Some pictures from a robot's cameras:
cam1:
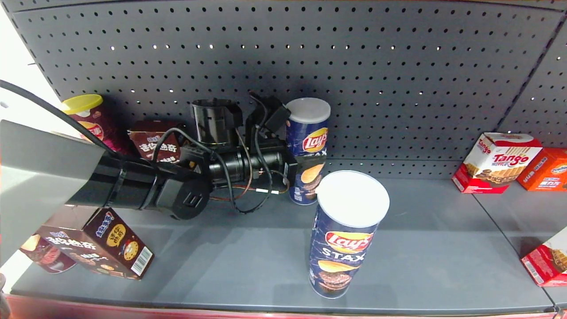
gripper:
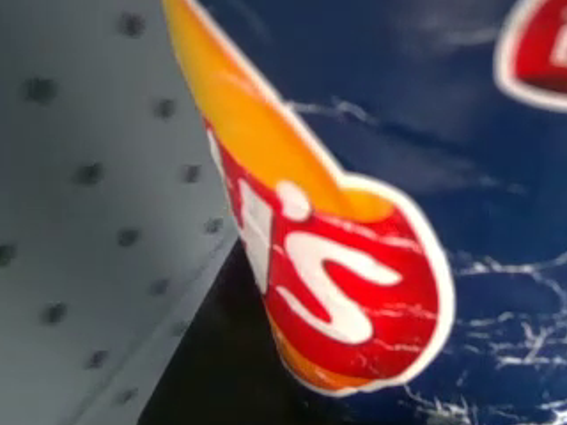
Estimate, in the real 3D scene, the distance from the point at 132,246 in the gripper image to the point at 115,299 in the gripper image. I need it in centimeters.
Approximately 1.5 centimeters

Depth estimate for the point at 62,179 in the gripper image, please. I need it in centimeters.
Approximately 13.3 centimeters

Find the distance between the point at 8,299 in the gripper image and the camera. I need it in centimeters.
Approximately 13.4 centimeters

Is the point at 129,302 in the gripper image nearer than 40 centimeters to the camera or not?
Yes

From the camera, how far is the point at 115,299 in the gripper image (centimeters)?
Approximately 16.4 centimeters

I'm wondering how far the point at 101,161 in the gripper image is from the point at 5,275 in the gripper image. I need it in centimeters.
Approximately 3.0 centimeters

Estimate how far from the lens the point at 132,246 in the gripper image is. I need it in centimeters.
Approximately 16.0 centimeters

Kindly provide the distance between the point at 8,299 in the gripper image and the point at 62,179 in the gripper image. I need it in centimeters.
Approximately 2.8 centimeters

